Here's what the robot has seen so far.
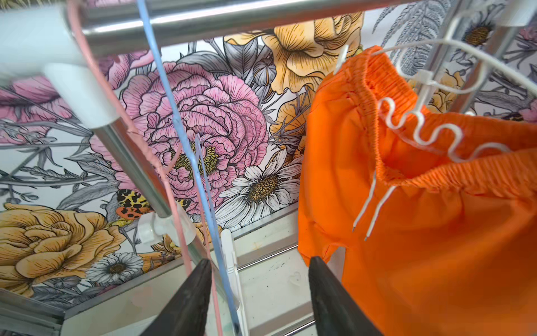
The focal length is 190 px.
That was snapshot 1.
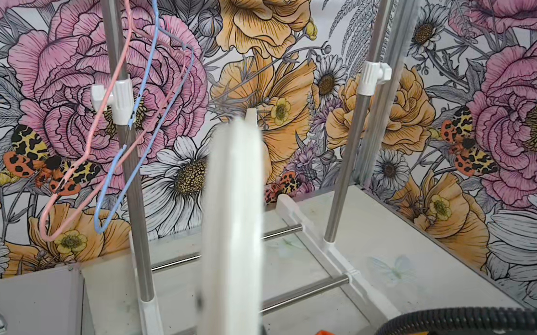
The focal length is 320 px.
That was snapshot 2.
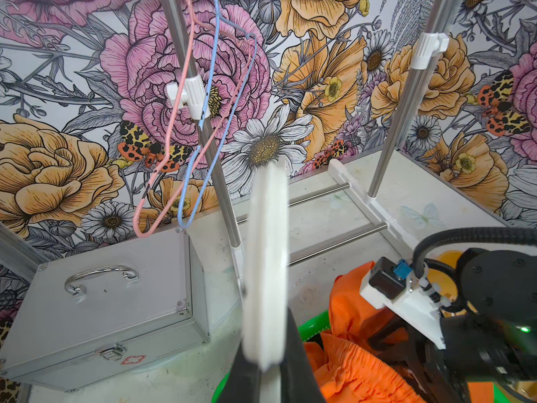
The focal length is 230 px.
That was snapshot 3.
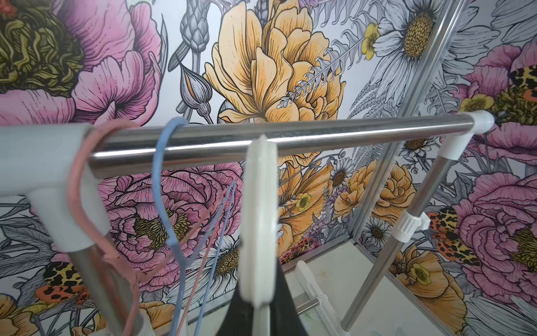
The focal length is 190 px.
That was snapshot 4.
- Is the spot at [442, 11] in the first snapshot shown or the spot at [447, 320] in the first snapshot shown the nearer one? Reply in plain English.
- Of the spot at [442, 11] in the first snapshot shown and the spot at [447, 320] in the first snapshot shown, the lower depth value goes to the spot at [447, 320] in the first snapshot shown.
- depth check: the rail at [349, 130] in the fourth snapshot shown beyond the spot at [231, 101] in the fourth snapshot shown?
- no
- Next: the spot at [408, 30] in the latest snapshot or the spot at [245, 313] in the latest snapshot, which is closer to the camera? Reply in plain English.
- Of the two, the spot at [408, 30] in the latest snapshot and the spot at [245, 313] in the latest snapshot, the one nearest the camera is the spot at [245, 313] in the latest snapshot.
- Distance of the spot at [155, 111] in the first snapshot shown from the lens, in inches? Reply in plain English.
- The estimated depth of the spot at [155, 111] in the first snapshot shown from the camera is 13.3 inches.
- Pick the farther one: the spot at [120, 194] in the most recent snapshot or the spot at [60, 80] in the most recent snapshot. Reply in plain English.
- Ranking the spot at [120, 194] in the most recent snapshot and the spot at [60, 80] in the most recent snapshot by depth, the farther comes out as the spot at [120, 194] in the most recent snapshot.
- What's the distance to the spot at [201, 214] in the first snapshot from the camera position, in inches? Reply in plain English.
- From the lens, the spot at [201, 214] in the first snapshot is about 20.6 inches away.
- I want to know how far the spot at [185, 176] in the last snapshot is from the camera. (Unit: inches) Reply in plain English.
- From the look of it, the spot at [185, 176] in the last snapshot is 13.8 inches from the camera.
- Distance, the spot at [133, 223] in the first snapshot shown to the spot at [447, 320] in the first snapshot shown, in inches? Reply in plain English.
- Straight-line distance, the spot at [133, 223] in the first snapshot shown to the spot at [447, 320] in the first snapshot shown: 22.9 inches.
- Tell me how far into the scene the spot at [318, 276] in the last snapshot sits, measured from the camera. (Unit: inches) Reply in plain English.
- The spot at [318, 276] in the last snapshot is at a depth of 25.2 inches.
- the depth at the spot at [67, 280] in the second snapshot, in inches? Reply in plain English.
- Along the camera's viewing axis, the spot at [67, 280] in the second snapshot is 16.4 inches out.
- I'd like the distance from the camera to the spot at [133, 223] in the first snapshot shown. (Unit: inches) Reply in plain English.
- From where the picture was taken, the spot at [133, 223] in the first snapshot shown is about 17.7 inches away.
